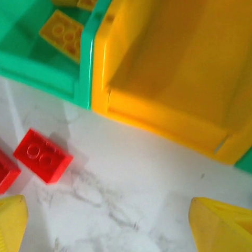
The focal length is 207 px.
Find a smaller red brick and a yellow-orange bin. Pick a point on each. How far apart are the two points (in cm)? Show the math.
Smaller red brick: pixel (42, 155), depth ~ 19.2 cm
Yellow-orange bin: pixel (164, 121), depth ~ 15.6 cm
Gap across the image ~ 10.8 cm
Depth gap = 19.2 - 15.6 = 3.6 cm
Total distance = sqrt(gap across the image**2 + depth gap**2) = sqrt(10.8**2 + 3.6**2) = 11.4 cm
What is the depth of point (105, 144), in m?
0.20
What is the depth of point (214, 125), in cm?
14.4
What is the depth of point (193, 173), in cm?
18.4
